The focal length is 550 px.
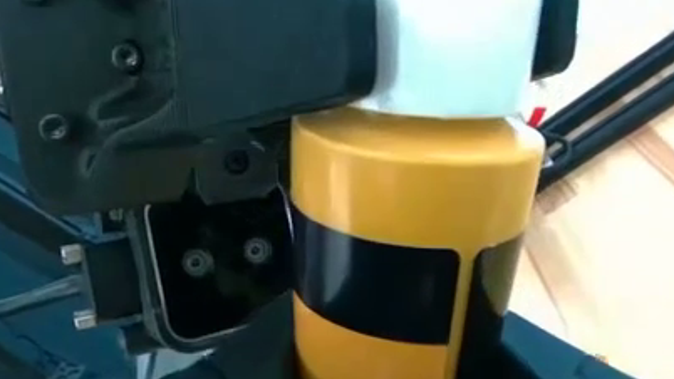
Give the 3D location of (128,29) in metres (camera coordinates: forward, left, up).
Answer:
(0.091, 0.034, 0.026)

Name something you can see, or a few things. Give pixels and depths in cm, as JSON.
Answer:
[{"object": "cap", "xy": [450, 27], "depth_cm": 6.3}]

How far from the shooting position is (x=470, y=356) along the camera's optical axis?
7.5cm

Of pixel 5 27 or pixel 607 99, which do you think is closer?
pixel 5 27

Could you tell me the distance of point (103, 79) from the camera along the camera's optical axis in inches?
3.64

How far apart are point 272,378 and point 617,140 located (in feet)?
1.885

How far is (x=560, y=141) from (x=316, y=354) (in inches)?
22.08

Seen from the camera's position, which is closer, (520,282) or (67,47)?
(67,47)

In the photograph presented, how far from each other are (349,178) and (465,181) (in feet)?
0.046

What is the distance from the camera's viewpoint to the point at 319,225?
73 mm

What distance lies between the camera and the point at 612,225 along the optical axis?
503mm

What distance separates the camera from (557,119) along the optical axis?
0.607 metres

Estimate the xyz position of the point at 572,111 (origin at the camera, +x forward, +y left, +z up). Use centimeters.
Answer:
(59.9, -25.7, 8.5)

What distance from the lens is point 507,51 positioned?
0.217ft

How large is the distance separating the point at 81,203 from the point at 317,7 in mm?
59

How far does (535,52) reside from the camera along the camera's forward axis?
7.9 cm

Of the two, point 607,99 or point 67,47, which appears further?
point 607,99

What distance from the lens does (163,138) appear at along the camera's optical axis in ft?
0.294
